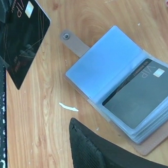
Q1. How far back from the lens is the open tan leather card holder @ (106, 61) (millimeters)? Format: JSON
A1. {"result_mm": 322}

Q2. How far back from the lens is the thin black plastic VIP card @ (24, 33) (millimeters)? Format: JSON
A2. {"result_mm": 183}

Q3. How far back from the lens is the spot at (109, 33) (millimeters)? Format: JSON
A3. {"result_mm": 326}

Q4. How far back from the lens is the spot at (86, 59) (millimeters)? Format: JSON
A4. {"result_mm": 323}

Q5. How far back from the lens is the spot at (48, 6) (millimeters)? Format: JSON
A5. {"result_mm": 436}

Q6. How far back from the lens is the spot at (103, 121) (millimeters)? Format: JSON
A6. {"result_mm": 311}

